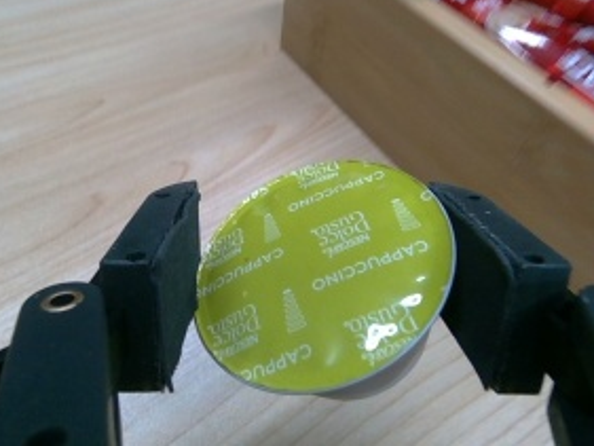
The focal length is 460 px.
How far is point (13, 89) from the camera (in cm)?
24.5
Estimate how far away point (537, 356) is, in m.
0.071
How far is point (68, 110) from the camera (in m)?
0.238
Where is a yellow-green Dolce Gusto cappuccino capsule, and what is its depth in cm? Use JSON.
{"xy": [326, 271], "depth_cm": 7.3}
